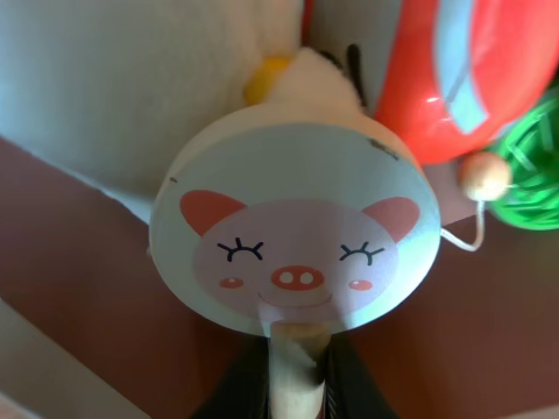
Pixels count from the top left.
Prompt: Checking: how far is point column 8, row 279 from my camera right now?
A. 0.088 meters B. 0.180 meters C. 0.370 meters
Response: A

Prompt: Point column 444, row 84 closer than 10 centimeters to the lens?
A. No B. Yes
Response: B

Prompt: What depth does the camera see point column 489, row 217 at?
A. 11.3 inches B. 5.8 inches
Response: B

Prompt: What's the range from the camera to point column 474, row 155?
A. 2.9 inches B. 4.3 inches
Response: B

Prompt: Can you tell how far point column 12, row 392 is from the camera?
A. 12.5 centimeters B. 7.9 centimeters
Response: B

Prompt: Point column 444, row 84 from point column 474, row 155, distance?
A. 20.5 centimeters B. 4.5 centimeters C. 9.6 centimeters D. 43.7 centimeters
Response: B

